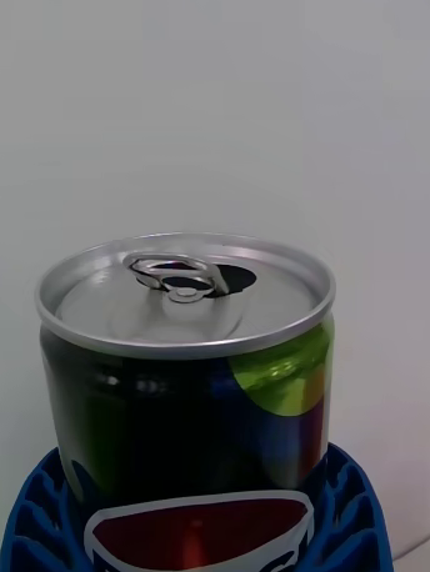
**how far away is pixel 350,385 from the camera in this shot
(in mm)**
Approx. 321 millimetres.

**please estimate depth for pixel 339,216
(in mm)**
Approx. 257 millimetres.

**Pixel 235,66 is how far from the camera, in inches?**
Approx. 8.0 inches.

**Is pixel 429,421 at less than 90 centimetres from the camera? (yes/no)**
Yes.

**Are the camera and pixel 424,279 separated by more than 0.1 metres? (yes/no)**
Yes.

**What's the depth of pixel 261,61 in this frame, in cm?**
Approx. 20.8 centimetres.

